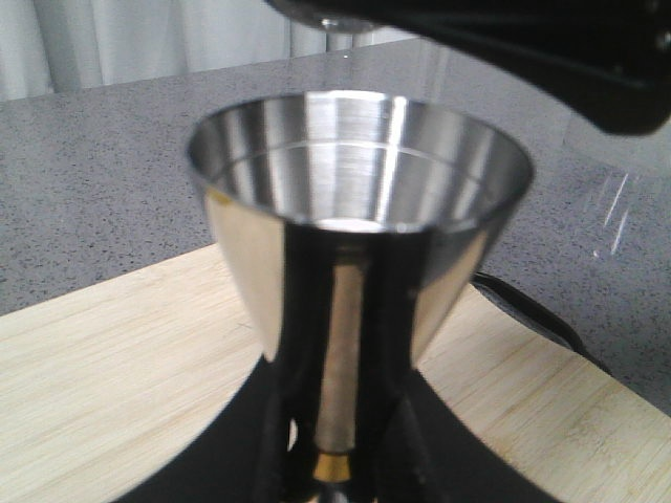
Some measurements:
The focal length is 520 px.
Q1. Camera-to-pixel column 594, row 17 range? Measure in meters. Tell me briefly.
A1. Roughly 0.088 m from the viewpoint.

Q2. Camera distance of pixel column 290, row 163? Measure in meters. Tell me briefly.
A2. Estimated at 0.106 m.

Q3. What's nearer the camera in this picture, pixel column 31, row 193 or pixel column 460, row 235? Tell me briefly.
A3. That's pixel column 460, row 235.

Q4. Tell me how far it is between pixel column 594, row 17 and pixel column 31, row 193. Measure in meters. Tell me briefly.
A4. It comes to 0.382 m.

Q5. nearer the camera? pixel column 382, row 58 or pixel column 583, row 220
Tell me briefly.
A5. Pixel column 583, row 220 is nearer the lens.

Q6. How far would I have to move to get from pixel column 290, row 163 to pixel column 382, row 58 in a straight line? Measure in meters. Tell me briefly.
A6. They're about 0.662 m apart.

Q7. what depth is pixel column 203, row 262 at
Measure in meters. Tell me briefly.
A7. The depth is 0.294 m.

